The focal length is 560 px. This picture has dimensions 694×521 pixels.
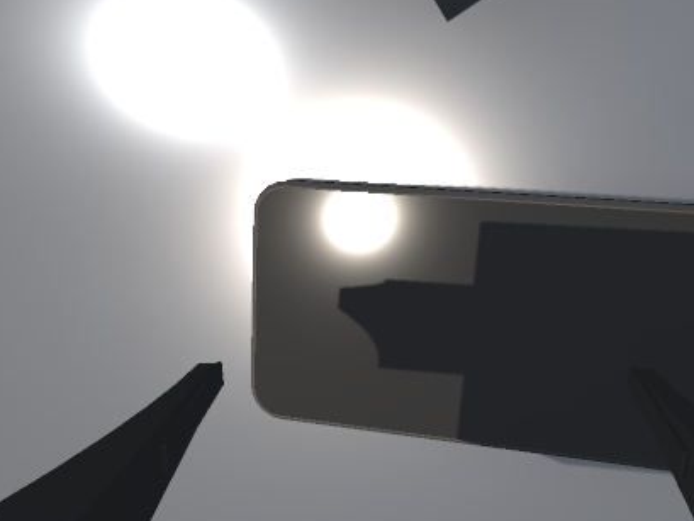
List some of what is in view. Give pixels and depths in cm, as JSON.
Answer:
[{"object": "phone", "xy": [523, 316], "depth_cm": 15.1}]

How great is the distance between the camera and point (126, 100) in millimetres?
184

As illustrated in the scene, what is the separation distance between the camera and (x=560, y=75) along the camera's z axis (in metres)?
0.143

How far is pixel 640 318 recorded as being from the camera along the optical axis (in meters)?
0.142

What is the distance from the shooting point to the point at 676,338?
0.459 ft

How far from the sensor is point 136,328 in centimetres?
19.8

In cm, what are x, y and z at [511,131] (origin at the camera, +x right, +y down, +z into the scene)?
(4.6, -3.6, 15.0)

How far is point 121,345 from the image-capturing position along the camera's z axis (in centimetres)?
20.1

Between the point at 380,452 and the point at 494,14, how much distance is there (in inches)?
5.27

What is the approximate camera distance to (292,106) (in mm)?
168

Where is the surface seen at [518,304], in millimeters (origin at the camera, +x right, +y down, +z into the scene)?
(47, 12, 151)

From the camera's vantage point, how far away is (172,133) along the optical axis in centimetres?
18.1
